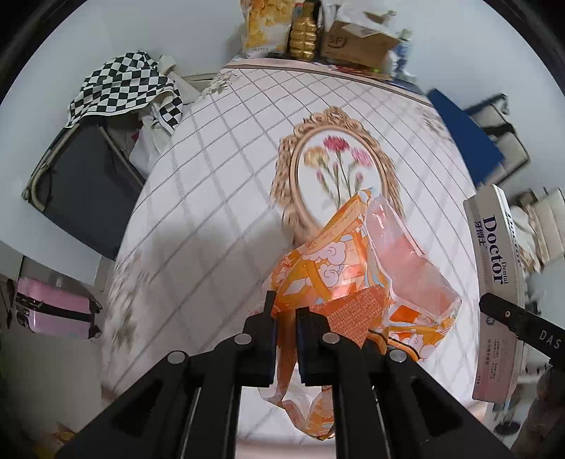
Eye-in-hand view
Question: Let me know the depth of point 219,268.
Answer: 28.1 cm

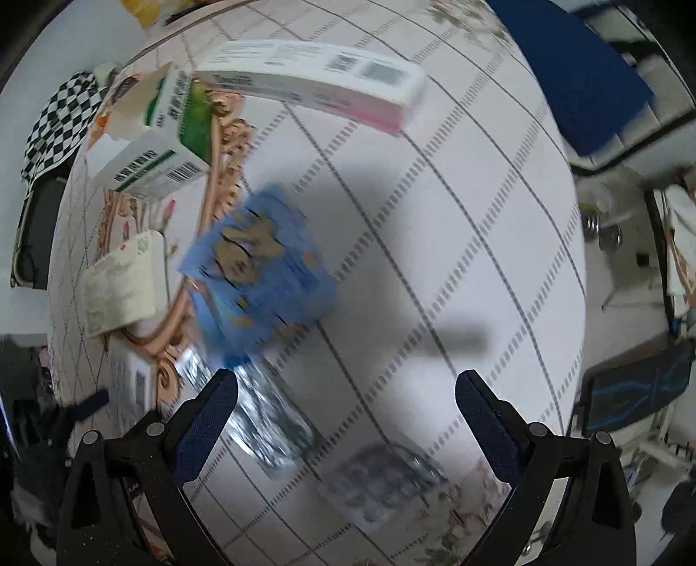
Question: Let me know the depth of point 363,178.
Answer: 15.2 cm

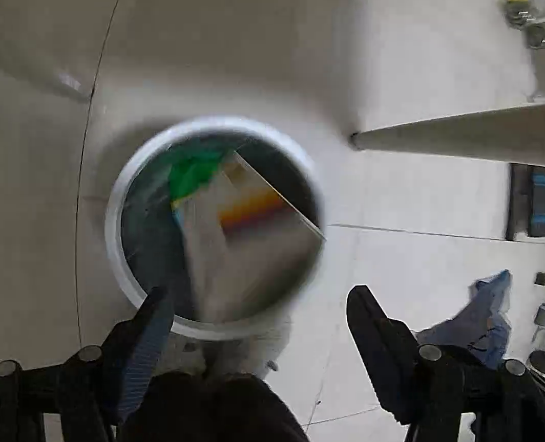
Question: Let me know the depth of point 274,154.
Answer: 39.4 cm

